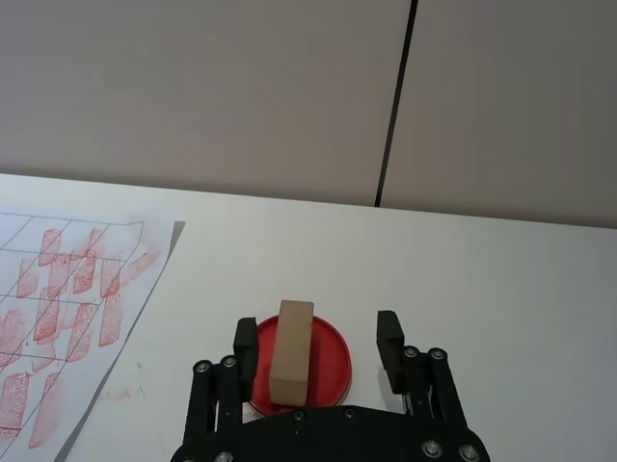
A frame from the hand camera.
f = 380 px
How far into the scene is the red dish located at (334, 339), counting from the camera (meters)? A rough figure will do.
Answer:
0.24
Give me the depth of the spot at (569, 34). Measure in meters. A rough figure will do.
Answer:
0.22
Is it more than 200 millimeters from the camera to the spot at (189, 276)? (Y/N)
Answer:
Y
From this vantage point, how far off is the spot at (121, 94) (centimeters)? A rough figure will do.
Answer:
29
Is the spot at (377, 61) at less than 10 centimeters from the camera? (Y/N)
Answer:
N
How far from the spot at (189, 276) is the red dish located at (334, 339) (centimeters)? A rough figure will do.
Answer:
12
